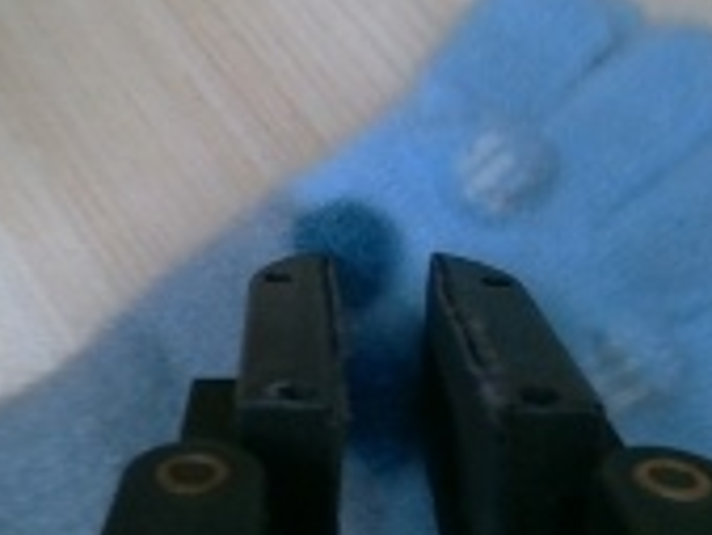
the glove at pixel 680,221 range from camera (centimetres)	9.7
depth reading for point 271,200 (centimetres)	13.7
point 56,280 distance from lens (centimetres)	13.7
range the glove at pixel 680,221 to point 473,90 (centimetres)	2.5
